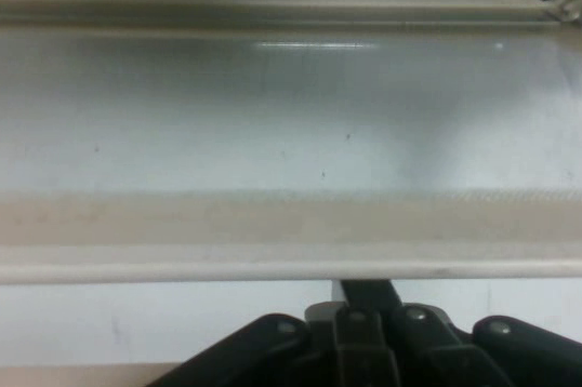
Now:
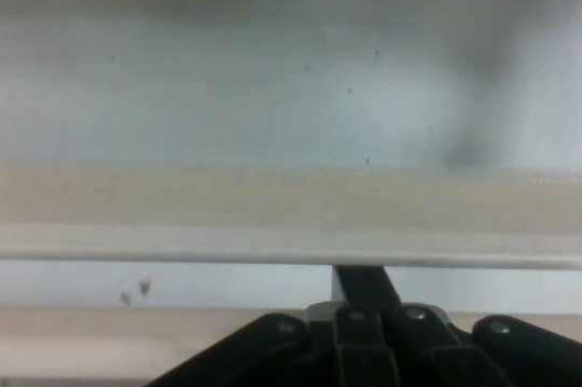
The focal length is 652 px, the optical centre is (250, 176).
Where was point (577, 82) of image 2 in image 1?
[534, 163]
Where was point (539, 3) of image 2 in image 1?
[498, 87]
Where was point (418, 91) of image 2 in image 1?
[387, 176]
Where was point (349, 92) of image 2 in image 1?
[324, 179]
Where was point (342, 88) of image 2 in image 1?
[317, 175]
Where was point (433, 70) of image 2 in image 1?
[401, 155]
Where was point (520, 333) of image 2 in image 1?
on the gripper
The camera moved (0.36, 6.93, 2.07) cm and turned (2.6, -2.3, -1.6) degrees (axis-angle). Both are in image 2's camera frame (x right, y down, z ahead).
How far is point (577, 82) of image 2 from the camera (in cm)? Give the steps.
In image 1: (534, 163)
Lens distortion: small
With the camera's turn undone = (534, 163) rotated by (-2.6, 2.3, 1.6) degrees = (566, 201)
Parallax in y = 201 - 82 = 119 px
Pixels from centre = 201 - 176 = 25 px
Depth = (focal length * move down - pixels from centre * move ahead) / parallax = (652 * 6.93 - 25 * 2.07) / 119 = (4518.36 - 51.75) / 119 = 4466.61 / 119 = 37.5 cm
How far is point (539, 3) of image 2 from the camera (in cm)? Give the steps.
In image 1: (498, 87)
Lens distortion: small
With the camera's turn undone = (498, 87) rotated by (-2.6, 2.3, 1.6) degrees = (529, 123)
Parallax in y = 123 - 3 = 120 px
Pixels from centre = 123 - 176 = -53 px
Depth = (focal length * move down - pixels from centre * move ahead) / parallax = (652 * 6.93 - (-53) * 2.07) / 120 = (4518.36 - (-109.71)) / 120 = 4628.07 / 120 = 38.6 cm
